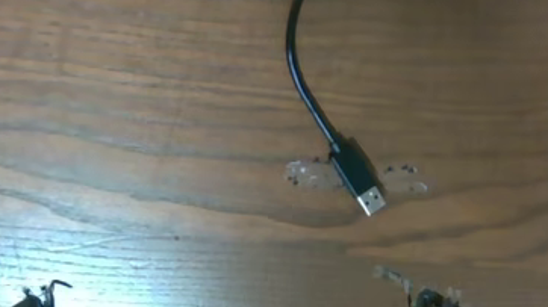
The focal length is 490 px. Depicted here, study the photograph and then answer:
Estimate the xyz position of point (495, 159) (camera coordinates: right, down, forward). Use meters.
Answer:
(0.126, 0.004, 0.298)

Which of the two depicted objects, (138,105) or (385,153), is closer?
(138,105)

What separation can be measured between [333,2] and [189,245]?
0.155 metres

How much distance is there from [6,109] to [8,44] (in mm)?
34

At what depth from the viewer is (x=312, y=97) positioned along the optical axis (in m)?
0.274

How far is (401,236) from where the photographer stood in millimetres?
294

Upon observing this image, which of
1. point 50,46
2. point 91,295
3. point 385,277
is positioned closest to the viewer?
point 50,46

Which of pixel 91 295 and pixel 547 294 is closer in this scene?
pixel 91 295

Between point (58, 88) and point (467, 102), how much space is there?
22.6 centimetres

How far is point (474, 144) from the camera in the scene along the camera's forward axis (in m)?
0.295

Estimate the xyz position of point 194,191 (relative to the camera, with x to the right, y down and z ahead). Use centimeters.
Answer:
(-4.5, 2.1, 27.1)

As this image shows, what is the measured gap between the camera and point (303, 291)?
28.9cm

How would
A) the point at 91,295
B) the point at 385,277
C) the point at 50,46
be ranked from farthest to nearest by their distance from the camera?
the point at 385,277
the point at 91,295
the point at 50,46

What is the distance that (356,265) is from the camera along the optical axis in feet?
0.959

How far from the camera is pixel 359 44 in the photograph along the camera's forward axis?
0.276 metres

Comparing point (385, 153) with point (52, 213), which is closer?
point (52, 213)

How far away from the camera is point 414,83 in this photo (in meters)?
0.284

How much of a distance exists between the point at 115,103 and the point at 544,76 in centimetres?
24.0

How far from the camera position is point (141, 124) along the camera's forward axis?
0.858 ft

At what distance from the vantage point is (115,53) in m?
0.255

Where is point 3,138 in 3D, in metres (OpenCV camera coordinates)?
(-0.146, -0.008, 0.250)

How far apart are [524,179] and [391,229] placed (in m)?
0.083

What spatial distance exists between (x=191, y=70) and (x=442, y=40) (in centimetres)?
13.9
